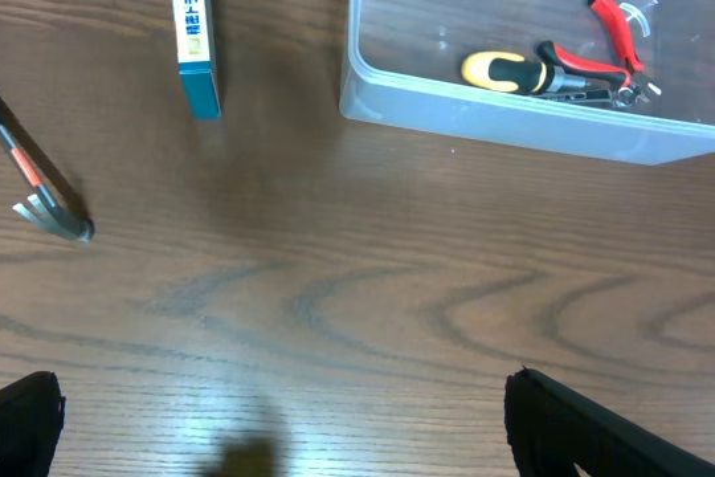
In the tool frame, the up-or-down offset from the tool line to the screwdriver is 41 mm up.
In the photo, the screwdriver is found to the right of the gripper.
Along the tool axis, the screwdriver sits beyond the tool tip by 296 mm.
